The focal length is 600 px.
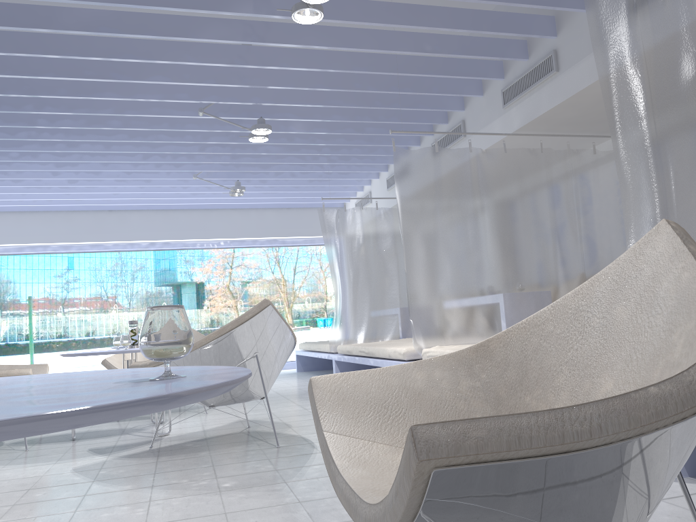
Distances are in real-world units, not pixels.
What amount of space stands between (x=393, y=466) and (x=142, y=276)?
32.0 ft

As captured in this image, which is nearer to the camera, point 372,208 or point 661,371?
point 661,371

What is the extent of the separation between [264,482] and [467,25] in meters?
3.10

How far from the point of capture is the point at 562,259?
4.63 metres

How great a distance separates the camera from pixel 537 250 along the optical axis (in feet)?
15.1

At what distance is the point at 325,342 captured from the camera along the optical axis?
25.7ft

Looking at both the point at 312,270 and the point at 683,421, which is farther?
the point at 312,270

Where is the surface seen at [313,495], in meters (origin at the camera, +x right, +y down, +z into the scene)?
(-0.12, 0.83, 2.12)

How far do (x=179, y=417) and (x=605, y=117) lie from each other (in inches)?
153

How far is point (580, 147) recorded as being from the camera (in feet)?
17.3

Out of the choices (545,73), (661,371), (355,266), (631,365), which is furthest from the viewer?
(355,266)

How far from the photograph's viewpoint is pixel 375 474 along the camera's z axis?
1.15 metres

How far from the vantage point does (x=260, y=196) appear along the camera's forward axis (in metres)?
8.43

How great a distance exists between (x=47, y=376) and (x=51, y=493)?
170 cm

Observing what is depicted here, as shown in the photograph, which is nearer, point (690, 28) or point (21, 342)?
point (690, 28)

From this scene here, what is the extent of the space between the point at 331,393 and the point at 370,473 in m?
0.29

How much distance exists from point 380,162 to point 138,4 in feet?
13.2

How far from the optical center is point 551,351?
1.35 m

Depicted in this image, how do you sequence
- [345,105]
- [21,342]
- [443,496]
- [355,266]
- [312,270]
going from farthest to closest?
[312,270]
[21,342]
[355,266]
[345,105]
[443,496]

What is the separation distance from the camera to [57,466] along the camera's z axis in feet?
9.69

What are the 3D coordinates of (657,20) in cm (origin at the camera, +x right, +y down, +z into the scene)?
(119, -93, 233)

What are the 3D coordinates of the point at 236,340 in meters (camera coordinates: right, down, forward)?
(-0.57, 0.41, 3.09)

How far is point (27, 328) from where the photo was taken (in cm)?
970
